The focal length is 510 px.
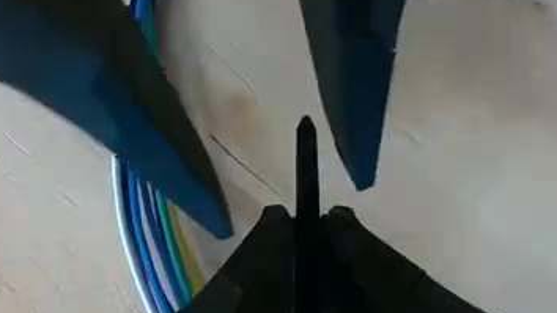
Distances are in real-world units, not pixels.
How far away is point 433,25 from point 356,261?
0.090m

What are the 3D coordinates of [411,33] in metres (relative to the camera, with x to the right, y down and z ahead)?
(0.038, -0.035, 0.145)

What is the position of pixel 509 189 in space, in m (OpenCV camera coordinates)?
(0.060, 0.009, 0.136)

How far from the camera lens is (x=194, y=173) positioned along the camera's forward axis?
111mm

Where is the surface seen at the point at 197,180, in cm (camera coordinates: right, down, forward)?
(-1.8, 0.5, 11.1)

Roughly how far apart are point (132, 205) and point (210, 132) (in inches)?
1.22

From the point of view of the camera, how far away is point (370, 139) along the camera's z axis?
0.353 ft

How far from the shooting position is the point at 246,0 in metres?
0.156

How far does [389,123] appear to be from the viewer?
0.143 metres

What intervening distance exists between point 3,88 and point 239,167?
0.088m

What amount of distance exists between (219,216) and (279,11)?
68 millimetres

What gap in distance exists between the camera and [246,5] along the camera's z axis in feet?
0.510

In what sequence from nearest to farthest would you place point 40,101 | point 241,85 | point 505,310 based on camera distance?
point 40,101
point 505,310
point 241,85

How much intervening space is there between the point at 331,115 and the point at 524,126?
6.2 cm

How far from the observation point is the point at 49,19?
7.7 centimetres

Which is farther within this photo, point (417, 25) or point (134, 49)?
point (417, 25)

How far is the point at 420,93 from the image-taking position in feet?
0.467

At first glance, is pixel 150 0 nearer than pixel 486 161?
No

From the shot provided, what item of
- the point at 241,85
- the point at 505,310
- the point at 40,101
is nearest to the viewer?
the point at 40,101

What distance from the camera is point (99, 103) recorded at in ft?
0.290

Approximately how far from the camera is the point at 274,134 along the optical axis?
149 mm

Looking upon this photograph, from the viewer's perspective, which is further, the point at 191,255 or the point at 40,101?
the point at 191,255

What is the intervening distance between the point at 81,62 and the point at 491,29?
11.0 centimetres
